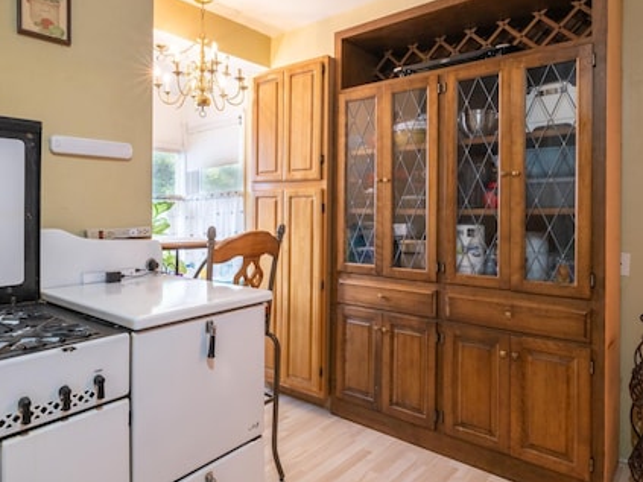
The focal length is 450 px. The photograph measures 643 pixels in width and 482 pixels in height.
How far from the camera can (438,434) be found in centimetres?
249

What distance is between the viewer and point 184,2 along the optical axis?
9.36 ft

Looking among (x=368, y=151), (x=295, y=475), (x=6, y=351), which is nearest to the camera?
(x=6, y=351)

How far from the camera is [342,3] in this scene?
305 centimetres

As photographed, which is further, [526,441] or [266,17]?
[266,17]

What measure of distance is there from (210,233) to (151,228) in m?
0.25

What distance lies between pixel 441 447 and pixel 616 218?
1.42 m

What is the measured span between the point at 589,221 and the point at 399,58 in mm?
1626

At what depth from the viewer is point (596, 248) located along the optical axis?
2.06 meters

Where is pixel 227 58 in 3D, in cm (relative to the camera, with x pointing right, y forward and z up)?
(-72, 325, 138)

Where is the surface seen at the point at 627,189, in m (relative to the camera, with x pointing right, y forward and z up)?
(1.47, 2.37, 0.26)

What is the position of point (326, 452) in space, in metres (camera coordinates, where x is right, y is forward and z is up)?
(0.01, 2.44, -1.10)

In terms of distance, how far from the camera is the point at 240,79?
9.33ft

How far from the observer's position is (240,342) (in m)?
1.39

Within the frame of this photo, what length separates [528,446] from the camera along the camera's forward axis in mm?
2234

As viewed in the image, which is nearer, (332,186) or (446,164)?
(446,164)

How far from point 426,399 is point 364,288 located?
26.1 inches

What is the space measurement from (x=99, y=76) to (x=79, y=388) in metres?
1.19

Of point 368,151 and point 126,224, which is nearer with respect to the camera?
point 126,224

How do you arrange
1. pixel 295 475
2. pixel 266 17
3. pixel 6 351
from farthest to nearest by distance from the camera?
1. pixel 266 17
2. pixel 295 475
3. pixel 6 351

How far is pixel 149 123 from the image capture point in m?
1.78

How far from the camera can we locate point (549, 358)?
2.17 metres

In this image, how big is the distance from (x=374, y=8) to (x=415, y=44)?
1.41 ft
